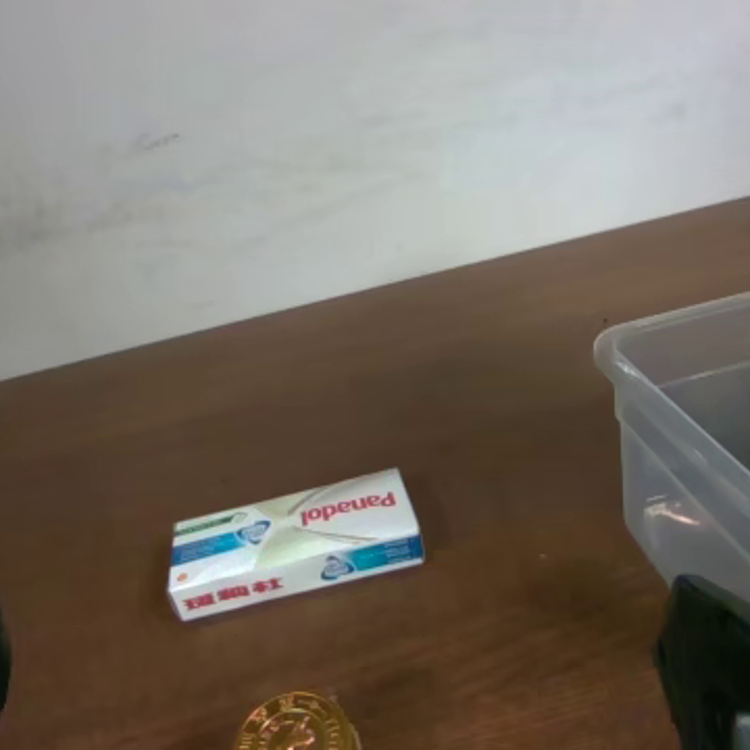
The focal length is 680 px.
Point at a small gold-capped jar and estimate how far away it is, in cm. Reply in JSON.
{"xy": [307, 719], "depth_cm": 21.4}
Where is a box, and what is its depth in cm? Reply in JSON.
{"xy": [321, 538], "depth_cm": 32.6}
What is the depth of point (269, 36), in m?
0.536
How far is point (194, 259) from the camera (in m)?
0.611
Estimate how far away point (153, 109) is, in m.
0.549
